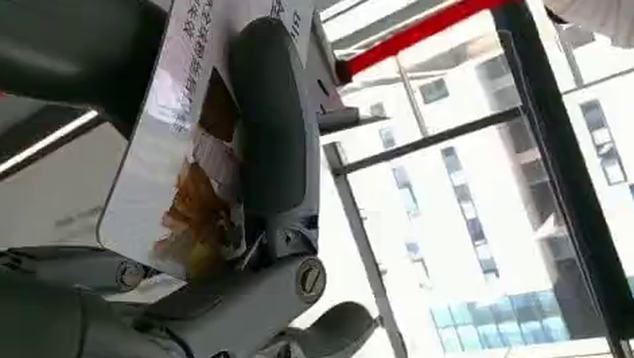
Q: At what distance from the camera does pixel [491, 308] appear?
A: 372.1 cm
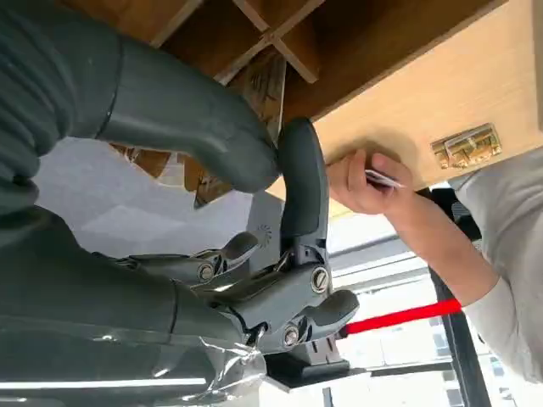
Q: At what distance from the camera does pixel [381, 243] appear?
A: 325.7 cm
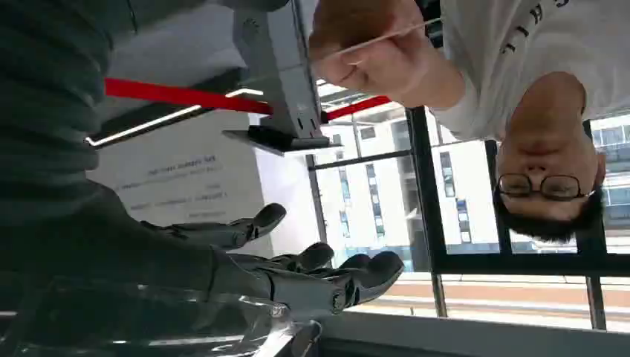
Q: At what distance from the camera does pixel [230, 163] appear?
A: 323.8 cm
